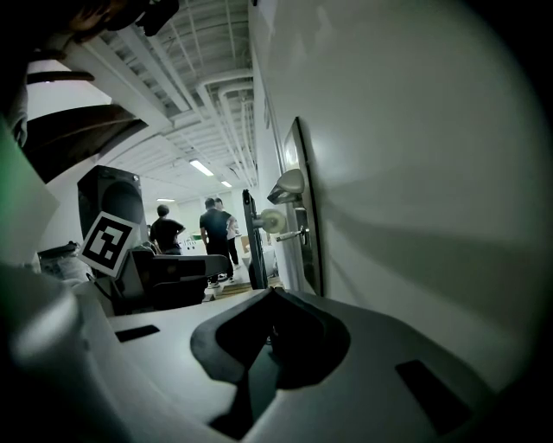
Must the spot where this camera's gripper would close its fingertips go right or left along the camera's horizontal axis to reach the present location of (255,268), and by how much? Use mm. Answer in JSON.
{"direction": "left", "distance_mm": 83}

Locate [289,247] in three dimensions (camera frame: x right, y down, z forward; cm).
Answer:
(8.1, 12.3, 70.9)

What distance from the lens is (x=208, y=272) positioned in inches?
6.01

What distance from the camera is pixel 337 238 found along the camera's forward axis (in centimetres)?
15.8

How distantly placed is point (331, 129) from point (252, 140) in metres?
2.696

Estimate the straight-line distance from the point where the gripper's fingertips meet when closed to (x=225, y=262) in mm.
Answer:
94

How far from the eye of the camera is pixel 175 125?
1227 mm

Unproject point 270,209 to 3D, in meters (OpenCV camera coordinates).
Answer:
(-0.021, -0.072, 0.630)

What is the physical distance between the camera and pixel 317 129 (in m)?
0.142

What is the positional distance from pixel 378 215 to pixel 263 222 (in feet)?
1.758

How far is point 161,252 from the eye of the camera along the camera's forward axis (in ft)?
5.905

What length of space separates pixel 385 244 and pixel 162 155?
327.5cm

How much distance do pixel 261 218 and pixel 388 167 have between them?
0.566m

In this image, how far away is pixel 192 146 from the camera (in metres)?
2.106

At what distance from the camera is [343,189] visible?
5.04 inches

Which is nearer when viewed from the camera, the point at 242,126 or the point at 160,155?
the point at 242,126

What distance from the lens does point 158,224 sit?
175.8 cm

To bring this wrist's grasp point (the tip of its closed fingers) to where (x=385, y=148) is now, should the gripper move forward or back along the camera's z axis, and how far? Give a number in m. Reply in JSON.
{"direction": "back", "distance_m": 0.039}

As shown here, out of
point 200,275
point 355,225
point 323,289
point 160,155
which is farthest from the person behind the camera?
point 160,155

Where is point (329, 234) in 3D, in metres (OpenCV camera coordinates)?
(0.078, 0.013, 0.175)

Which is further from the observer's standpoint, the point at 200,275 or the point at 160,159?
the point at 160,159

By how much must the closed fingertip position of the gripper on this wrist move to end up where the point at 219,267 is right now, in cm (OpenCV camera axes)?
(-6.8, 0.6, 5.9)

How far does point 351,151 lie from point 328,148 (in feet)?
0.127

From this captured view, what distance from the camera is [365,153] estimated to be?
0.283 ft

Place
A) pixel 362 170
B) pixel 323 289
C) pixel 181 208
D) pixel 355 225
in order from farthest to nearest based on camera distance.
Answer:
pixel 181 208 > pixel 323 289 > pixel 355 225 > pixel 362 170

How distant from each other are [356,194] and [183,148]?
322.9 cm

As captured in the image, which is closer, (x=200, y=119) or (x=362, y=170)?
(x=362, y=170)
